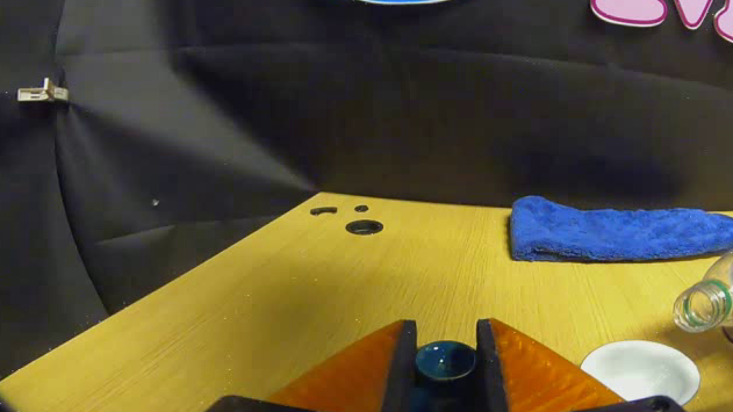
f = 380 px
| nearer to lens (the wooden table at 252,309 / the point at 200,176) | wooden table at 252,309 |
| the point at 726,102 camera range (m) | 0.339 |
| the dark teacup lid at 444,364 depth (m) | 0.125 |
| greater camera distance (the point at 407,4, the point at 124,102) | point at 124,102 |
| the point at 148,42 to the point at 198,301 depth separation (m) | 0.159 |
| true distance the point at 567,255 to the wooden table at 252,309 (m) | 0.374 |
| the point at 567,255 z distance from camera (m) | 0.413 |
